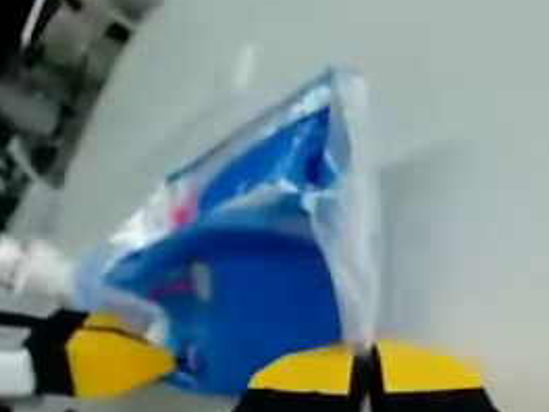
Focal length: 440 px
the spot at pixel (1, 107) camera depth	4266 millimetres
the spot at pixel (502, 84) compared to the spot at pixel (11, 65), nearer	the spot at pixel (502, 84)
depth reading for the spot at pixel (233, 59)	380 millimetres
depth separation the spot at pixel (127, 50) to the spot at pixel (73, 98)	3524 millimetres
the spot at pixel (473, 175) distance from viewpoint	146 millimetres
